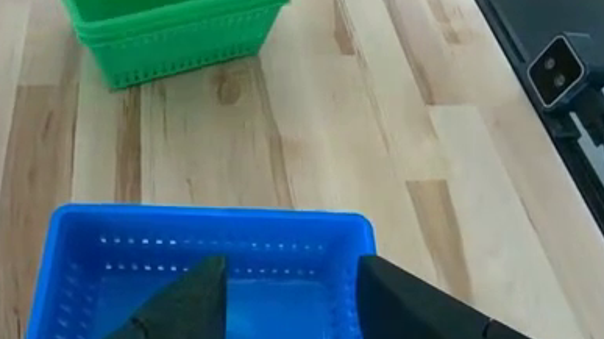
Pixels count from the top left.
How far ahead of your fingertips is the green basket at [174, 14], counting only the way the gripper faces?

25.4 cm.

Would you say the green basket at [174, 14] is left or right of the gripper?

Left.

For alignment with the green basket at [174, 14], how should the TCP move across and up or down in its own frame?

6.4 cm to the left, then 5.1 cm up.

